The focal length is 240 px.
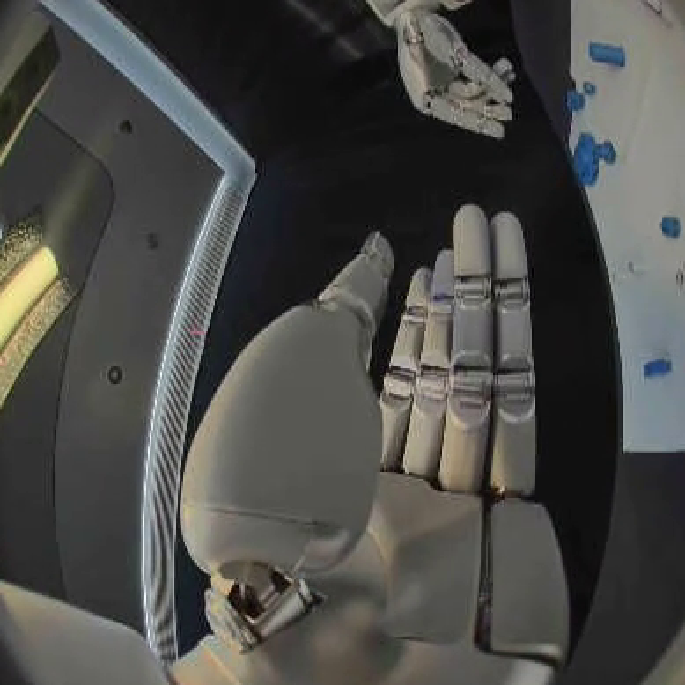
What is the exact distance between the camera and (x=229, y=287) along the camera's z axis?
1.351 m

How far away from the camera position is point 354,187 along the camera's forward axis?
92.6cm

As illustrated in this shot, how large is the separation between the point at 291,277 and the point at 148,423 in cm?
114.8

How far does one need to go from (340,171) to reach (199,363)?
120.6 cm

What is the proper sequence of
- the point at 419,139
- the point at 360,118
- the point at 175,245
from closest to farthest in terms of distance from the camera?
1. the point at 419,139
2. the point at 360,118
3. the point at 175,245

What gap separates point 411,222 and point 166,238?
1515mm

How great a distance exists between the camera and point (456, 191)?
2.169 feet

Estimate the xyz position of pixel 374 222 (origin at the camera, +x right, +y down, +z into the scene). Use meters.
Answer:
(0.113, -0.352, 0.825)

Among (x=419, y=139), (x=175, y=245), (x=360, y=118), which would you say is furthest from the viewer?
(x=175, y=245)

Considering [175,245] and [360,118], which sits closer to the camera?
[360,118]

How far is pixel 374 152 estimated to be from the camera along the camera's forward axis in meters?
0.912

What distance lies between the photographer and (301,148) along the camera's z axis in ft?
4.160

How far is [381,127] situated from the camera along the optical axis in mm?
923

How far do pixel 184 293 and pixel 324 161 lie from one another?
3.636 feet

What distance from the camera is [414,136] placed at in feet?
2.640

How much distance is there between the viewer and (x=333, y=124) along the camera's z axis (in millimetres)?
1141

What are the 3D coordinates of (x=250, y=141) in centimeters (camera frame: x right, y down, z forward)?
(-75.8, -128.5, 159.0)

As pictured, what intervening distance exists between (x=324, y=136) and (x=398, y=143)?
537 millimetres

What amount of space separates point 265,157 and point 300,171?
642 millimetres

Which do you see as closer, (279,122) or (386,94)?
(386,94)

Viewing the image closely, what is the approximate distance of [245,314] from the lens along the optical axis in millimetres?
1170

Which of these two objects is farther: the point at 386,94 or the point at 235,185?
the point at 235,185

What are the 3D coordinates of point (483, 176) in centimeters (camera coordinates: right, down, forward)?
(45.2, -42.9, 61.3)
